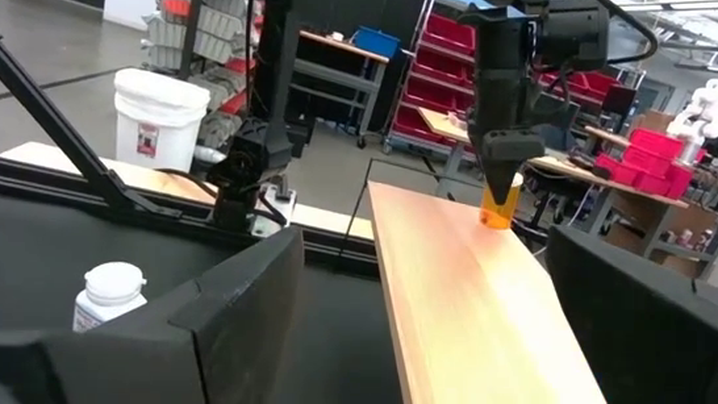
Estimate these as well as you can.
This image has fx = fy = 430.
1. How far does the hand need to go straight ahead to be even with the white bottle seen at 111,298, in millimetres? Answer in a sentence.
Ignoring sideways offset, the white bottle seen at 111,298 is ahead of the fingertips along the tool axis by 186 mm.
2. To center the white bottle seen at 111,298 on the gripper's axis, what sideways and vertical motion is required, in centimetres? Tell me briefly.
Go 23 cm to the left and 16 cm down.
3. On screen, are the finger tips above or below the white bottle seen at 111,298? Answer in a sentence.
The finger tips appear above the white bottle seen at 111,298 in the photo.
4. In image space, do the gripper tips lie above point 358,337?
Yes.
